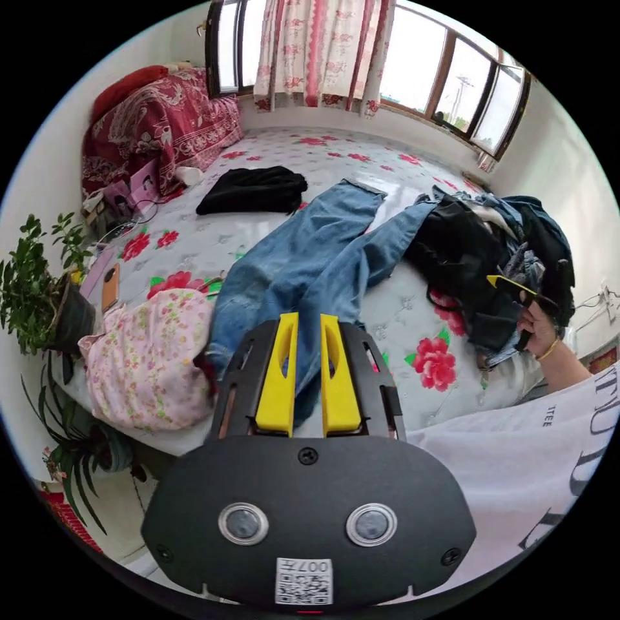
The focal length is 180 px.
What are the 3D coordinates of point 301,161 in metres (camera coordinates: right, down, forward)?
(-0.055, -0.882, 0.826)

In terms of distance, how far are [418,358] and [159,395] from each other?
0.598 metres

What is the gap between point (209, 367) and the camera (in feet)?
1.123

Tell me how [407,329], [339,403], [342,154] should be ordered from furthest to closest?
[342,154], [407,329], [339,403]

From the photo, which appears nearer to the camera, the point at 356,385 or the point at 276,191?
the point at 356,385

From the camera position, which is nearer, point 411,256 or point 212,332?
point 212,332

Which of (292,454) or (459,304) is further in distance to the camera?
(459,304)

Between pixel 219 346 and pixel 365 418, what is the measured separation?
1.107 feet

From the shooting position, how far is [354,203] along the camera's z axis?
61.2 centimetres

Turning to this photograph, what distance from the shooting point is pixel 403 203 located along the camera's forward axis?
2.324ft

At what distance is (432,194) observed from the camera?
2.688 feet

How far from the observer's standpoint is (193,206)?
613mm

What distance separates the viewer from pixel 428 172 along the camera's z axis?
101.3 centimetres

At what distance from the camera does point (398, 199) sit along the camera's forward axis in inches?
28.37

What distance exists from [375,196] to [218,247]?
669 mm

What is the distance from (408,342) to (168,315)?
1.898 ft

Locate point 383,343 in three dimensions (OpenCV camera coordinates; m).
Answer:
(0.176, 0.068, 0.424)

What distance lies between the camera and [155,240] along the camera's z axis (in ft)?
1.715

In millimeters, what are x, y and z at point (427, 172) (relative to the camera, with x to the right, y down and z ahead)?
(931, -1140, 1003)

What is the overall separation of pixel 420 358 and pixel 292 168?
1036 millimetres

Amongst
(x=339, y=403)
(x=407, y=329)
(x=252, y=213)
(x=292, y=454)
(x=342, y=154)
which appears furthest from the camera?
(x=342, y=154)

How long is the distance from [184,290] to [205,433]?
327 millimetres

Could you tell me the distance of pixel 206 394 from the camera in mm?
318
